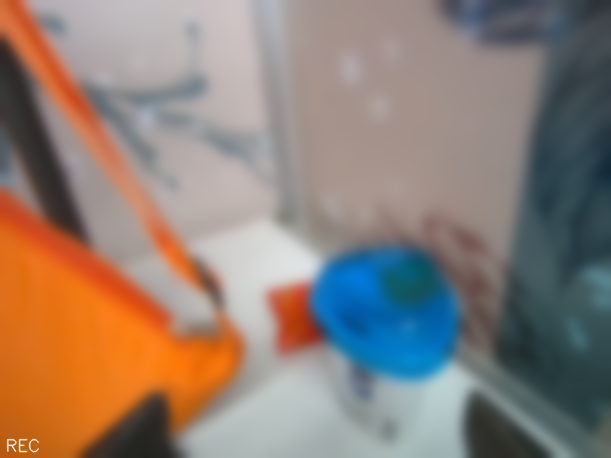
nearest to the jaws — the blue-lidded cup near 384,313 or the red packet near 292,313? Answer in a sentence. Checking the blue-lidded cup near 384,313 against the red packet near 292,313, the one nearer my gripper is the blue-lidded cup.
